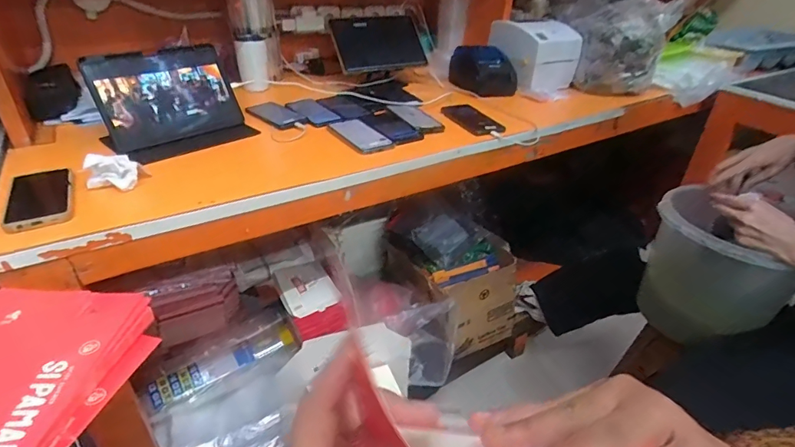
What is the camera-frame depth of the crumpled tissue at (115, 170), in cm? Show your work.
Edge pixels: (84, 170), (147, 172)
Physical size across the view ≈ 10.0 cm
Size in the image = √((147 - 84)² + (172 - 170)²) = 63 px
Focal length ≈ 440 px
Distance = focal length · physical size / size in the image = 440 · 10.0 / 63 = 69.8 cm
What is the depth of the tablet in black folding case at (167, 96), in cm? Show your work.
Edge pixels: (100, 140), (238, 104)
Physical size across the view ≈ 28.7 cm
Size in the image = √((238 - 100)² + (140 - 104)²) = 143 px
Distance = focal length · physical size / size in the image = 440 · 28.7 / 143 = 88.3 cm
